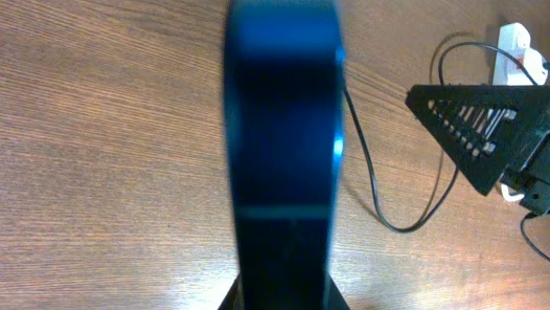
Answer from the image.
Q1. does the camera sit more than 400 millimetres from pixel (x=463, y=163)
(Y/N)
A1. N

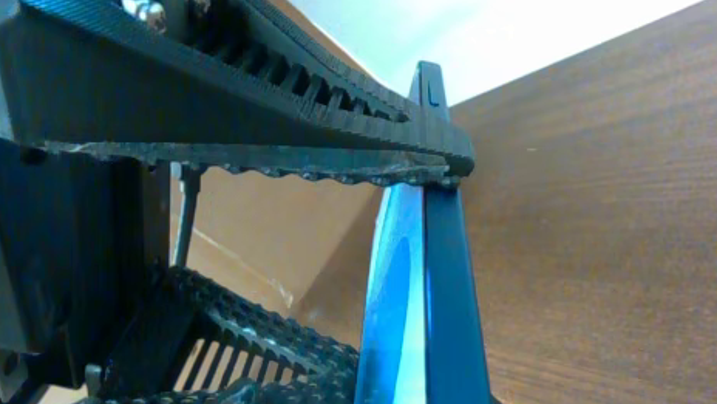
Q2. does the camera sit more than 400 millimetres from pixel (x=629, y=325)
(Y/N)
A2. N

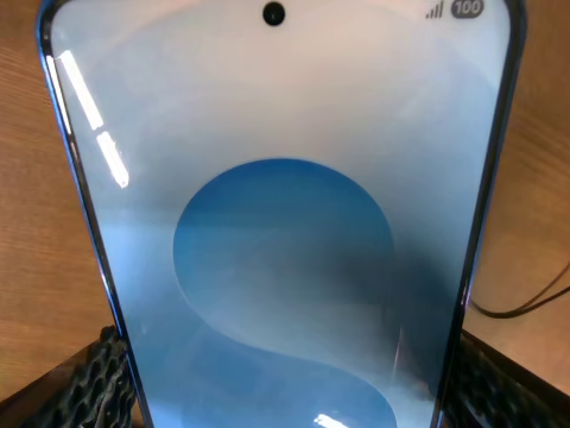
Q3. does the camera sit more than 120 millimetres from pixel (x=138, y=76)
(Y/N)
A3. N

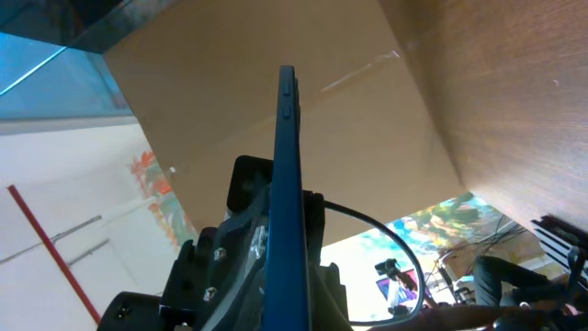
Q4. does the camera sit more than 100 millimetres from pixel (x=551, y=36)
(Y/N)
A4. Y

